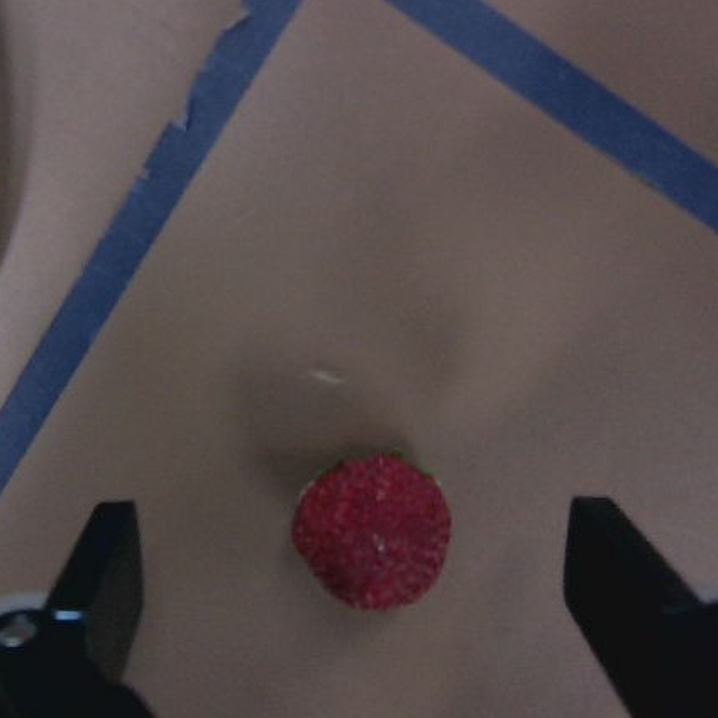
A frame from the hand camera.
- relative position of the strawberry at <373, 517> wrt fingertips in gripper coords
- Right 0.3 cm / up 0.7 cm / back 0.9 cm
